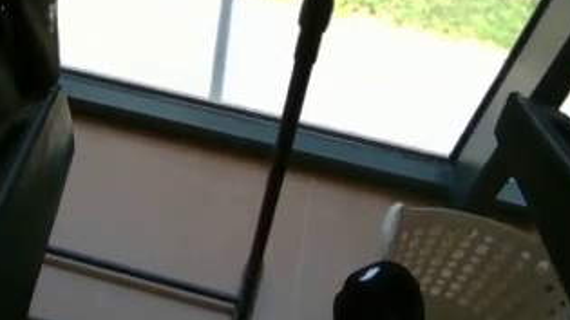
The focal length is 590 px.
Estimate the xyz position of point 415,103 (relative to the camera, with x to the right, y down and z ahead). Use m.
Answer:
(0.362, -0.158, 1.667)

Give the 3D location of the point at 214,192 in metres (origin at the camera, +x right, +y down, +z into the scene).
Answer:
(-0.168, 0.076, 1.376)

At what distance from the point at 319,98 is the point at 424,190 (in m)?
0.386

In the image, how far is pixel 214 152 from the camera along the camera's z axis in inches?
56.97

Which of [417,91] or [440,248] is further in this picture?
[417,91]

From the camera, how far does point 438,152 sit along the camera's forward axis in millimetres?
1722

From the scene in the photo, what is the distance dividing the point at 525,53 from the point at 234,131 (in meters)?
0.731

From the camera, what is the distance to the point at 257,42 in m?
1.560

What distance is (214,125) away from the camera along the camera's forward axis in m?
1.494

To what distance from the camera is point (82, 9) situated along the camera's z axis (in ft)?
5.009

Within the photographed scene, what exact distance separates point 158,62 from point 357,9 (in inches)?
22.40

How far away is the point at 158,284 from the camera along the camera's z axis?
1.203 meters

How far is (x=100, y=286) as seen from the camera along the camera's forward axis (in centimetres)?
117.5

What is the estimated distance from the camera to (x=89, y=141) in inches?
55.16

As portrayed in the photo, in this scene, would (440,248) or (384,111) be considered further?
(384,111)

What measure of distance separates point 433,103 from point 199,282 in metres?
0.843

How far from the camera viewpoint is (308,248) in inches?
52.98

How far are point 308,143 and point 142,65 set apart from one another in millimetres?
526

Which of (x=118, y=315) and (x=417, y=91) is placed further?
(x=417, y=91)

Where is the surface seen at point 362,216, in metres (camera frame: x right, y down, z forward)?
(0.186, 0.136, 1.448)

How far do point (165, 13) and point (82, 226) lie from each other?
0.612 meters
